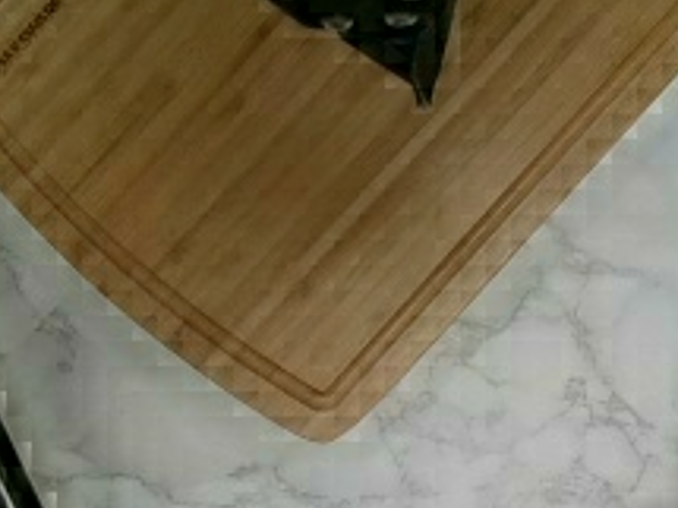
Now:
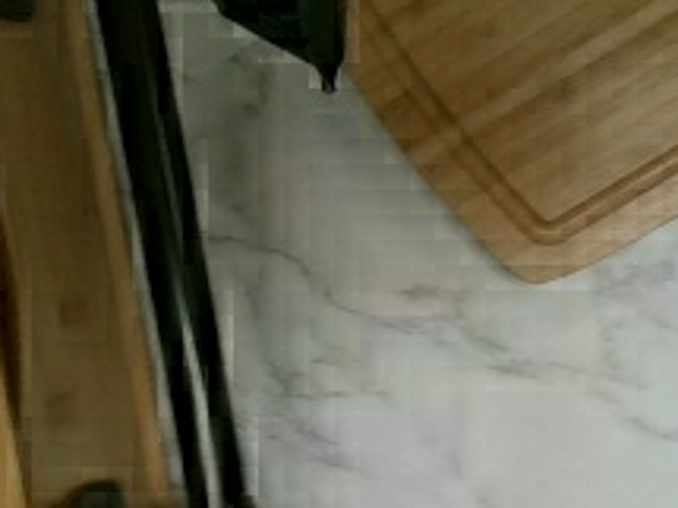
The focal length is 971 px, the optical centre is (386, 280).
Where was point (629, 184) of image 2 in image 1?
[376, 344]
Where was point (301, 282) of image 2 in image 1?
[144, 493]
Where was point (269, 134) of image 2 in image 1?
[84, 381]
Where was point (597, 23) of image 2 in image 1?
[315, 230]
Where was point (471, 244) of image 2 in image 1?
[272, 422]
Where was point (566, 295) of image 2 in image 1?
[357, 440]
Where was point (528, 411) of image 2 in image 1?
out of view
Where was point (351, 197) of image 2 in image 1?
[166, 412]
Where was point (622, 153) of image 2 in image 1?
[364, 322]
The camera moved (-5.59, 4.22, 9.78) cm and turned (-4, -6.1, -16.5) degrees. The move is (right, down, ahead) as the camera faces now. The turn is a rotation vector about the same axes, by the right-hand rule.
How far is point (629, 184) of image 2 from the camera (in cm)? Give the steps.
Same point in image 1: (376, 344)
Lens distortion: small
With the camera's turn undone = (376, 344) rotated by (4, 6.1, 16.5) degrees = (470, 286)
Shift in x = 470 − 629 = -159 px
Pixels from centre = 470 − 386 = 84 px
Depth = (focal length × move right − pixels from centre × move ahead) / shift = (971 × (-5.59) − 84 × 9.78) / (-159) = (-5427.89 − 821.52) / (-159) = -6249.41 / (-159) = 39.3 cm
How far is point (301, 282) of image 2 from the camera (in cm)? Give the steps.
Same point in image 1: (144, 493)
Lens distortion: small
With the camera's turn undone = (144, 493) rotated by (4, 6.1, 16.5) degrees = (213, 360)
Shift in x = 213 − 301 = -88 px
Pixels from centre = 213 − 386 = -173 px
Depth = (focal length × move right − pixels from centre × move ahead) / shift = (971 × (-5.59) − (-173) × 9.78) / (-88) = (-5427.89 − (-1691.94)) / (-88) = -3735.95 / (-88) = 42.5 cm
